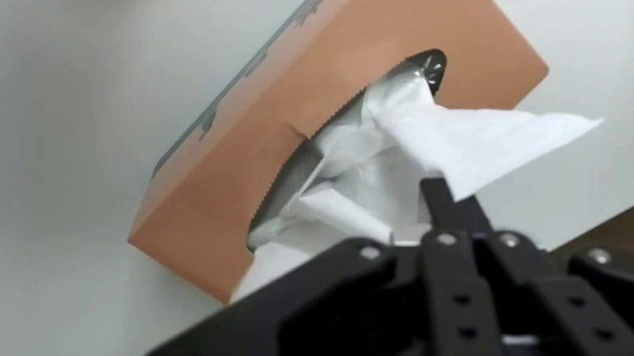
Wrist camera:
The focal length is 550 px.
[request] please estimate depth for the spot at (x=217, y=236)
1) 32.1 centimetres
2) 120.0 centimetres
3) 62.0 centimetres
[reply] 1
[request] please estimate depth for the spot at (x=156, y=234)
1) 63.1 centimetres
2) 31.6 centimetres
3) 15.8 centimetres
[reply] 2
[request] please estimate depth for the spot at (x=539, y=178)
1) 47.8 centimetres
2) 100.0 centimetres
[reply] 1
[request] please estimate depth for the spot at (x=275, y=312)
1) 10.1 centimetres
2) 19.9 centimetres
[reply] 1
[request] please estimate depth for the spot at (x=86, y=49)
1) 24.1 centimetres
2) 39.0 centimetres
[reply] 2
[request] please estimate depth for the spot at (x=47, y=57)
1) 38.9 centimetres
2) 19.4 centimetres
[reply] 1
